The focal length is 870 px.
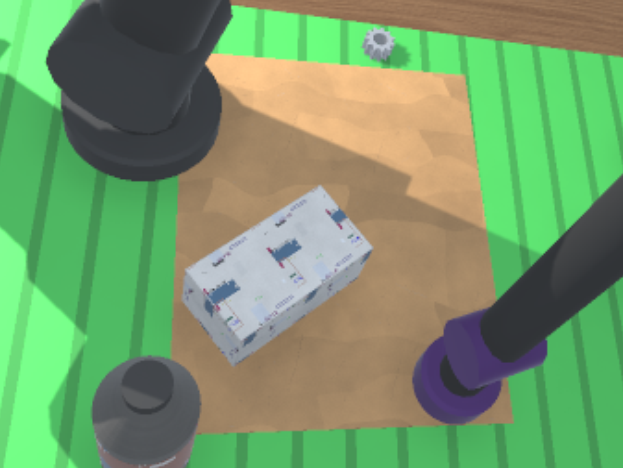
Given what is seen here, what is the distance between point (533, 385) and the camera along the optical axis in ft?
2.522

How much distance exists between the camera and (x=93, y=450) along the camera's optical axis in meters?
0.694

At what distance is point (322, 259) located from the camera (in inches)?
28.08

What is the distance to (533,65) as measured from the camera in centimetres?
92.8

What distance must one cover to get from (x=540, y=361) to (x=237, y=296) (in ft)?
0.777

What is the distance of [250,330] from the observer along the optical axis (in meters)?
0.679

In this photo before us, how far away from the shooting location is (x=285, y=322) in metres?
0.731

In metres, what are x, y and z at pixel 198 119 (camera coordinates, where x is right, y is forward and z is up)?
(-0.098, 0.789, 0.102)

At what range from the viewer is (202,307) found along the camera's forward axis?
2.339 ft

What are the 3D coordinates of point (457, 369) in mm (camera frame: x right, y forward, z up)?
(111, 662, -103)

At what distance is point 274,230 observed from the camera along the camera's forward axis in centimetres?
71.8
